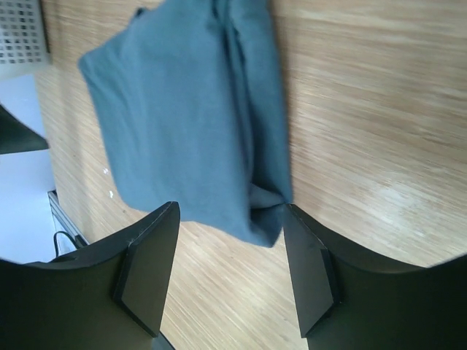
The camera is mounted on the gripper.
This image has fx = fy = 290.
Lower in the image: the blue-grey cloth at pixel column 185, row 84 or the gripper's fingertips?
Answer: the gripper's fingertips
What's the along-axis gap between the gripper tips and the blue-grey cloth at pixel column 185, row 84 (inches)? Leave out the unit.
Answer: 4.3
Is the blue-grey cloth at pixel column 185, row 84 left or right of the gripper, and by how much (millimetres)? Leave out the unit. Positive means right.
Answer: -35
